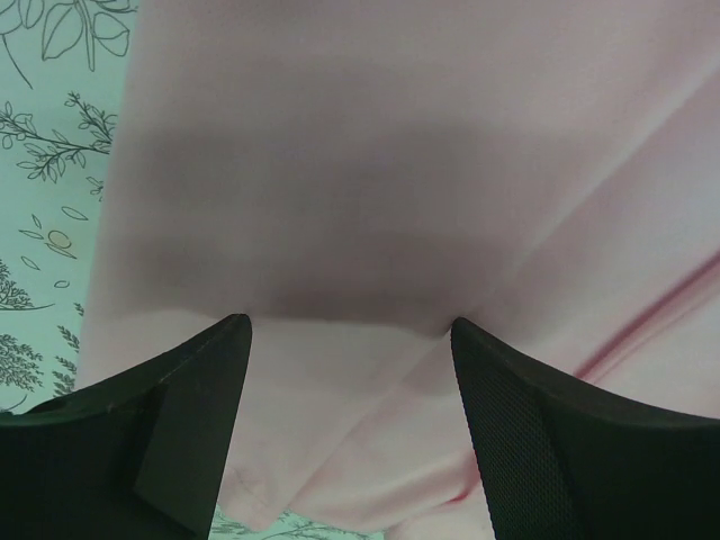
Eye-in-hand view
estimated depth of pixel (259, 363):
173 mm
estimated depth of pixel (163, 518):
85 mm
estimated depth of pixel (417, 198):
127 mm
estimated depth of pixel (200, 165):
126 mm
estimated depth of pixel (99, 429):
64 mm
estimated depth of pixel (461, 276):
141 mm
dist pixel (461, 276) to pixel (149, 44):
108 mm
